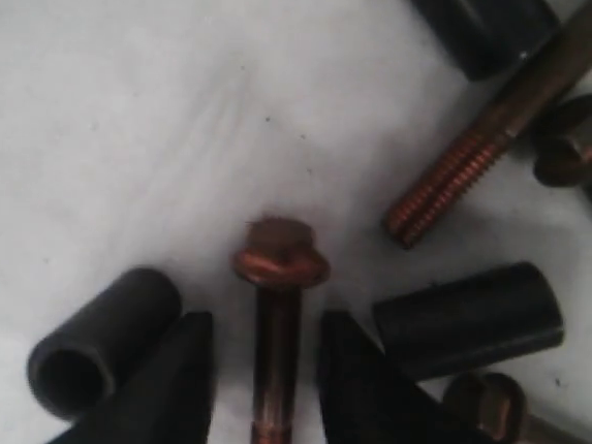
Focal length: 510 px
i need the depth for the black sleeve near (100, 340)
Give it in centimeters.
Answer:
about 8.8 cm
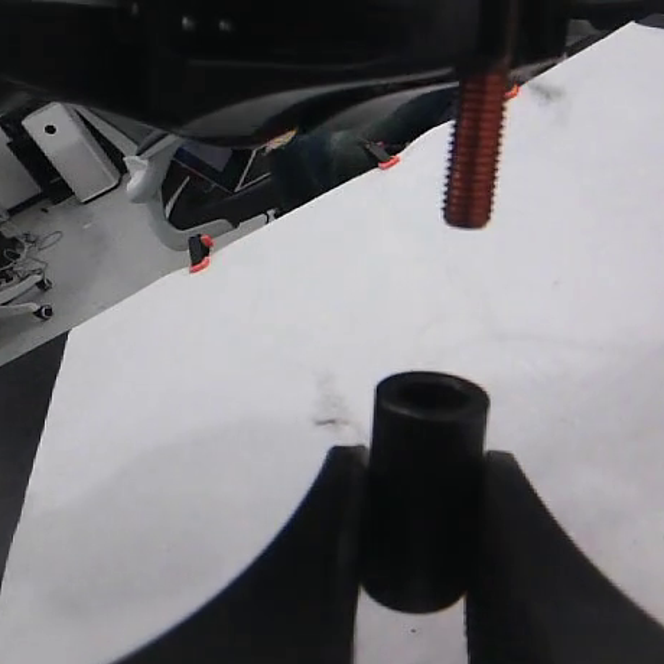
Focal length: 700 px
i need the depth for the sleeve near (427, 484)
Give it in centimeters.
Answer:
about 10.3 cm
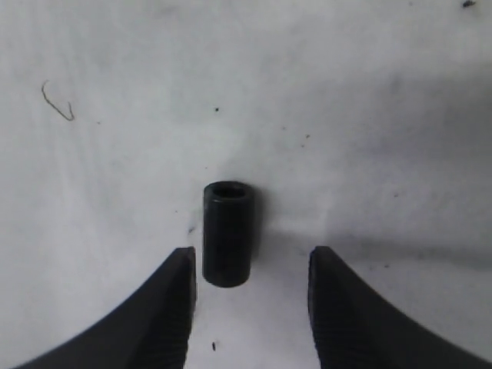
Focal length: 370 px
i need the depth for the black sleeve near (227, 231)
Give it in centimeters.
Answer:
about 12.7 cm
